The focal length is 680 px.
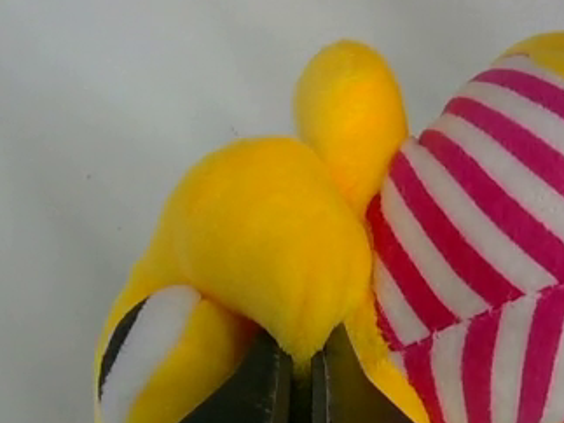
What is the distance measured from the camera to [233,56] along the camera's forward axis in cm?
40.2

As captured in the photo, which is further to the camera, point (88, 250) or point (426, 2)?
point (426, 2)

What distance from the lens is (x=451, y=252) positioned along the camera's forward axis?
0.136 metres

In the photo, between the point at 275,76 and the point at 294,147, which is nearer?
the point at 294,147

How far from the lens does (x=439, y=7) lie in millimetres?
412

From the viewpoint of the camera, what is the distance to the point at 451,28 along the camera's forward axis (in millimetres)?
410

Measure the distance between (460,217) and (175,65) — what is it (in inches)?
11.51

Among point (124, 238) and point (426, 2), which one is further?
point (426, 2)

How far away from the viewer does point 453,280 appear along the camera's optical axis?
0.134 metres

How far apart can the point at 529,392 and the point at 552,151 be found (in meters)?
0.047

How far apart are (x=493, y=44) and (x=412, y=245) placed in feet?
0.999

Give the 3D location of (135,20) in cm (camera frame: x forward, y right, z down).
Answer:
(40.3, -8.5, -11.0)

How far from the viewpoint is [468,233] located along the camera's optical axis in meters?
0.135

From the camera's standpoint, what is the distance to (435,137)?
0.499 ft

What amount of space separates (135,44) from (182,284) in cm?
29.0

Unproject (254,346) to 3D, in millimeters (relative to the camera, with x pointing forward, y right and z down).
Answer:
(122, -5, 24)

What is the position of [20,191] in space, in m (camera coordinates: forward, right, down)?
(0.383, -0.145, -0.011)

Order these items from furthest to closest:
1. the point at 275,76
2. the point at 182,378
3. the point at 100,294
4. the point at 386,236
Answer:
the point at 275,76 → the point at 100,294 → the point at 386,236 → the point at 182,378

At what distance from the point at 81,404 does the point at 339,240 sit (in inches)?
10.86

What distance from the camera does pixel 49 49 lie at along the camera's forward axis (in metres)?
0.398

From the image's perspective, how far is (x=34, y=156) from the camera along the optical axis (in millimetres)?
387

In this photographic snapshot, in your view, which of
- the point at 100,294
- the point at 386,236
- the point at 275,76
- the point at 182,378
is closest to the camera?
the point at 182,378

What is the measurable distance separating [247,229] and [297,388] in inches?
1.39
